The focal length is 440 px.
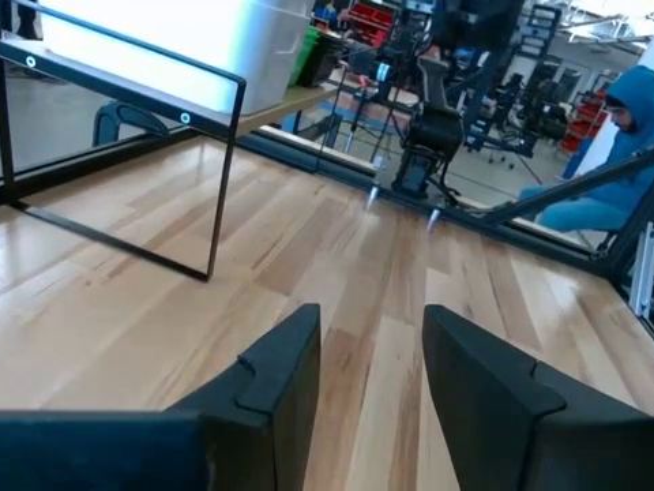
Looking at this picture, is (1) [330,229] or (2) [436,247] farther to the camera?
(2) [436,247]

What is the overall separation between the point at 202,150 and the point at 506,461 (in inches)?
27.21

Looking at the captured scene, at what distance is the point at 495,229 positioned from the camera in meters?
0.738

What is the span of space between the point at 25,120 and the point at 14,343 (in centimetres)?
303.0

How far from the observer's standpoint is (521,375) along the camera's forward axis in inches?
2.71

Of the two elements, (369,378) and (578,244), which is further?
(578,244)

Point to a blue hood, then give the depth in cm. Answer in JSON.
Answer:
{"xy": [638, 93], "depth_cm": 158.7}

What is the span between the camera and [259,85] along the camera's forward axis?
35.4 cm

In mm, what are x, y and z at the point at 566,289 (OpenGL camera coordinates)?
(350, -65, -632)

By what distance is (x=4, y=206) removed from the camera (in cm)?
41.2

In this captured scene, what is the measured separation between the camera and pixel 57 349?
0.290 m

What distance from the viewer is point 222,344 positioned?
33.9 cm

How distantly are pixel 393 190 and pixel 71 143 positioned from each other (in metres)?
2.512

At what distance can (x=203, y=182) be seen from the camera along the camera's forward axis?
0.592 metres

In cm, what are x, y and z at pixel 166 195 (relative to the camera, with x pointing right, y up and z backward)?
(-18.9, 5.9, -52.8)

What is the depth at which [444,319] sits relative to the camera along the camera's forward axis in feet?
0.308

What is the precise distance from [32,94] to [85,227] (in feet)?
11.144

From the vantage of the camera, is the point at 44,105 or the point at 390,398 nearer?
the point at 390,398
